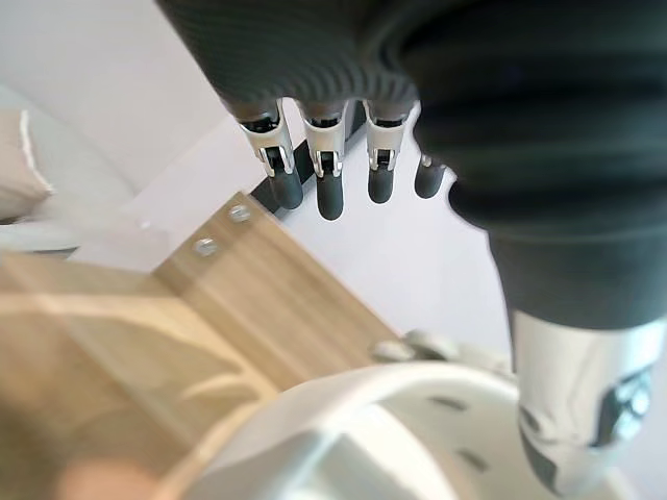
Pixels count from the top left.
I need to know which is nearer the camera, the spot at x=56, y=388 or the spot at x=631, y=89. Reply in plain English.
=> Out of the spot at x=56, y=388 and the spot at x=631, y=89, closest to the camera is the spot at x=631, y=89.
Determine the distance from the spot at x=434, y=348 to the spot at x=288, y=269. Roughly is fine. Reply in plain English.
=> A straight line from the spot at x=434, y=348 to the spot at x=288, y=269 would be 74 mm long.
Does the spot at x=293, y=279 or the spot at x=601, y=385 sit farther from the camera? Reply in plain English.
=> Of the spot at x=293, y=279 and the spot at x=601, y=385, the more remote from the camera is the spot at x=293, y=279.
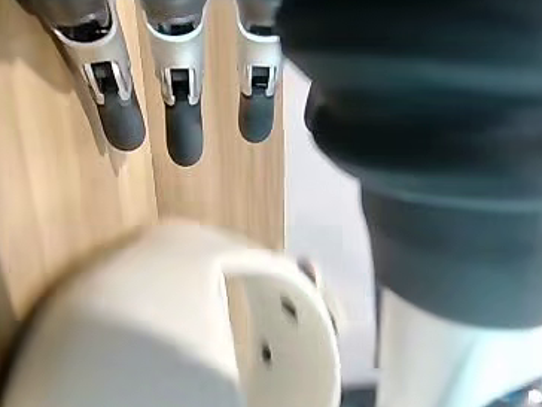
I need to know which is nearer the camera, the spot at x=33, y=313 or the spot at x=460, y=82. Reply in plain English.
=> Out of the spot at x=33, y=313 and the spot at x=460, y=82, closest to the camera is the spot at x=460, y=82.
Determine the distance from the spot at x=378, y=237 to the spot at x=33, y=313. Roughly is fine. Reply in plain English.
=> A straight line from the spot at x=378, y=237 to the spot at x=33, y=313 would be 67 mm long.
Does the spot at x=51, y=239 or the spot at x=465, y=331 sit farther from the camera? Reply in plain English.
=> Of the spot at x=51, y=239 and the spot at x=465, y=331, the more remote from the camera is the spot at x=51, y=239.
